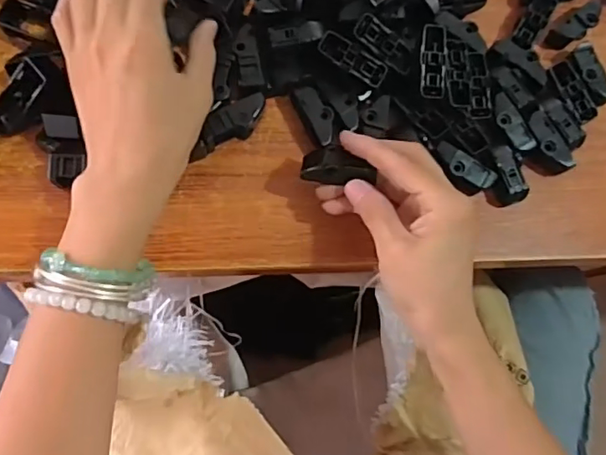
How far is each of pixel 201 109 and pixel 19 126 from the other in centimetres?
13.1

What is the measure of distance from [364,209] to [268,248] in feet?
0.23

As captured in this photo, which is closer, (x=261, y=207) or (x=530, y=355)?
(x=261, y=207)

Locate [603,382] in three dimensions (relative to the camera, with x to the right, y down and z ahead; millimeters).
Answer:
(562, 290, 1026)

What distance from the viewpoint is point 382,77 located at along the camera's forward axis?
35.5cm

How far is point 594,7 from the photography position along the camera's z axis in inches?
15.86

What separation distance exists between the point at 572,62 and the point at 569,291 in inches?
9.70

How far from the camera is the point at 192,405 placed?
1.192 feet

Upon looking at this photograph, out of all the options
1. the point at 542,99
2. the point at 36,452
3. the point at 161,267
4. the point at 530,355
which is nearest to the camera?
the point at 36,452

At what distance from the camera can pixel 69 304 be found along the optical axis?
269 mm

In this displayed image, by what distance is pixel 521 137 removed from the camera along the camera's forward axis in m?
0.38

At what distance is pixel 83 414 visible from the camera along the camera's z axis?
0.905 feet

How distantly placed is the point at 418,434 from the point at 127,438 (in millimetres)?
221

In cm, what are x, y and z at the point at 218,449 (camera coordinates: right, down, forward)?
(-5.6, 14.5, 35.6)

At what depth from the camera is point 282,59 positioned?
1.221 ft

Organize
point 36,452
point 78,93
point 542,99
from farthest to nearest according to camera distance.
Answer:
1. point 542,99
2. point 78,93
3. point 36,452

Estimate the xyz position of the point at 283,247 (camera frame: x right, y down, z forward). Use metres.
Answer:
(-0.013, 0.013, 0.355)

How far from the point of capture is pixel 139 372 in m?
0.33

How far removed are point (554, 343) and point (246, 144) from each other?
34.4cm

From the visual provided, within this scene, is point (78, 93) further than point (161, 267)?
No

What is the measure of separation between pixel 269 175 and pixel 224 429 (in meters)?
0.17

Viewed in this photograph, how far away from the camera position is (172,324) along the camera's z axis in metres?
0.37

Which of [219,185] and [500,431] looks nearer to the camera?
[500,431]
